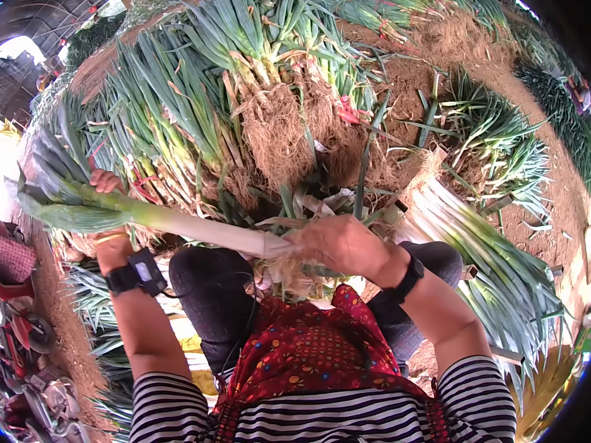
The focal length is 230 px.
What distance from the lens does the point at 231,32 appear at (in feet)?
1.699

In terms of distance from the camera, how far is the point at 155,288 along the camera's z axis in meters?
0.258

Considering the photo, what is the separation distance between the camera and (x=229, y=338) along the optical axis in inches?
16.24

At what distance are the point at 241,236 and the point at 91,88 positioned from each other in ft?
10.879

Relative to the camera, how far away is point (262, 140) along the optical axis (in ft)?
1.991

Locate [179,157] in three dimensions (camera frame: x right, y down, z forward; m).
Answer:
(-0.423, -0.235, 0.732)

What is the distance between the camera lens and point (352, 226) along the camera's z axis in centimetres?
27.7

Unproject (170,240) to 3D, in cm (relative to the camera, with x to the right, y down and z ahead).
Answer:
(-52.6, 8.2, 85.2)

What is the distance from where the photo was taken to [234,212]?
826 mm

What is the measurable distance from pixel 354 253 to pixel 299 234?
0.240 feet

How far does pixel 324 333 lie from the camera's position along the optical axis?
0.384 m

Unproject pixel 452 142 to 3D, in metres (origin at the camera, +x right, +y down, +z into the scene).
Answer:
(0.835, -0.399, 0.926)

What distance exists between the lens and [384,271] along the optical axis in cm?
27.7

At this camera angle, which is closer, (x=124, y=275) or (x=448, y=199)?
(x=124, y=275)

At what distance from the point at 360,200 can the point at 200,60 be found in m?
0.807

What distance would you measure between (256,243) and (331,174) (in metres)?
0.561

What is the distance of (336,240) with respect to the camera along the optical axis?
26.3 cm

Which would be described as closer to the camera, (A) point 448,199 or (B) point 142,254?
(B) point 142,254

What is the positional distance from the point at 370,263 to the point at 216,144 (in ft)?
2.228

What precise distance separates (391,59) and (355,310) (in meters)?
1.507
